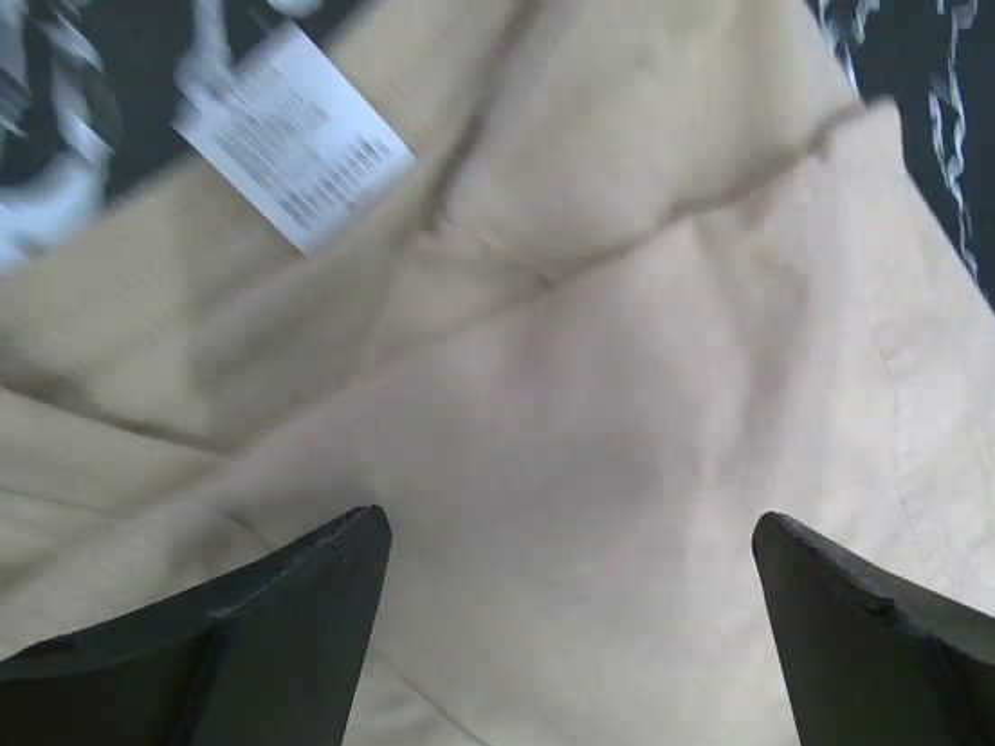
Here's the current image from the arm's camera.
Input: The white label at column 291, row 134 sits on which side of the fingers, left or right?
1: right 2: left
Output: 2
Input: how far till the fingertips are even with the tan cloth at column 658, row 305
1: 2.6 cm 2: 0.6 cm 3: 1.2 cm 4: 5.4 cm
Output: 4
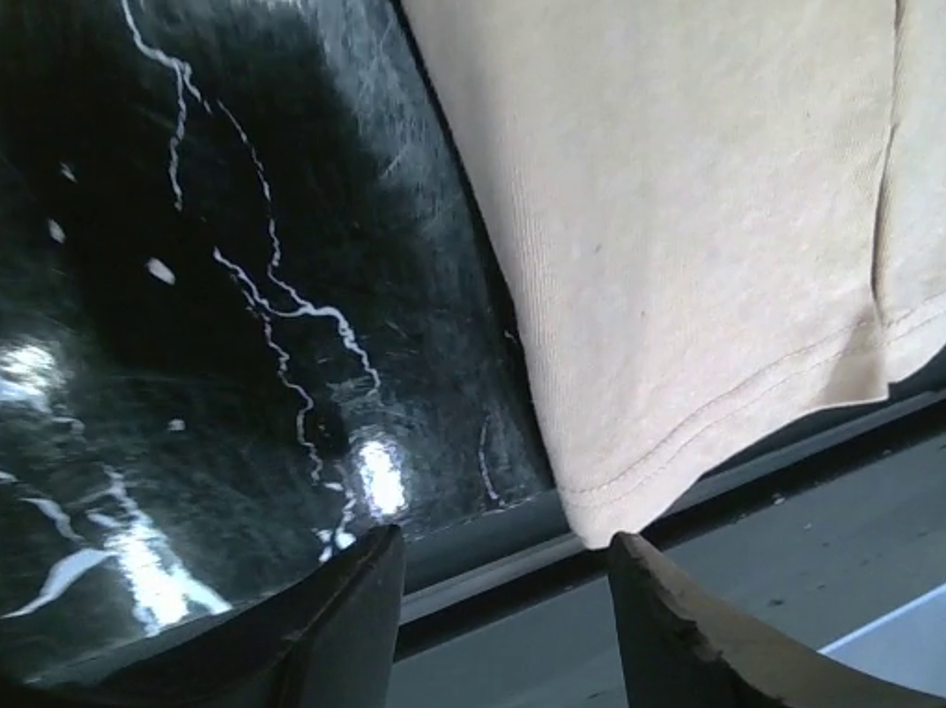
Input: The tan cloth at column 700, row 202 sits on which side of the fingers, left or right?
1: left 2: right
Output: 2
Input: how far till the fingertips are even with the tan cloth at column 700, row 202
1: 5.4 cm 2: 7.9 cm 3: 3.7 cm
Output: 1
